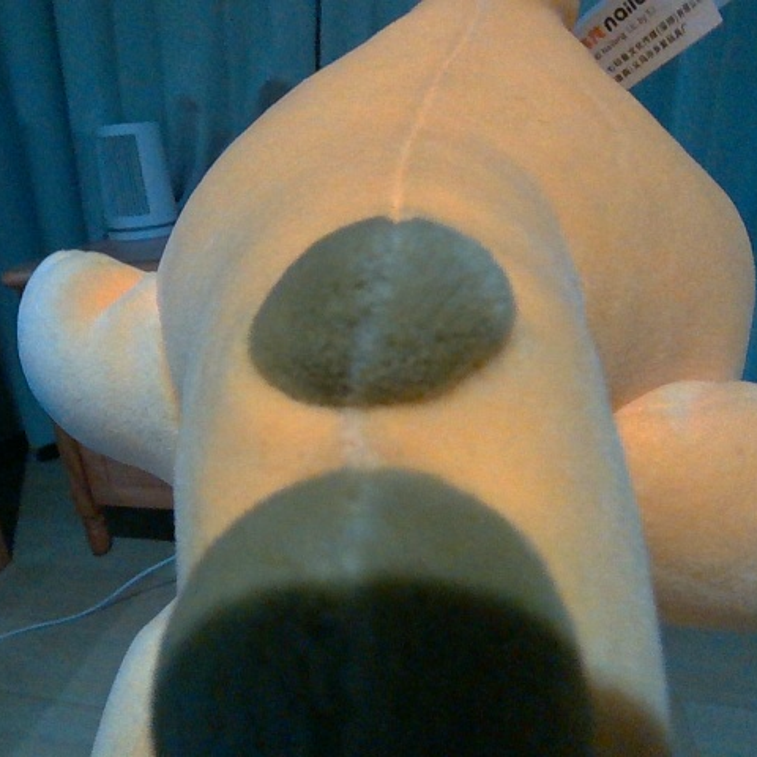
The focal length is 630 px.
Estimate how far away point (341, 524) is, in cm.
6.7
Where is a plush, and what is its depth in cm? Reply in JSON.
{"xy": [425, 361], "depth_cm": 7.5}
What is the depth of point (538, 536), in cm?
7.0
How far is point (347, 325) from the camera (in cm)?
7.6
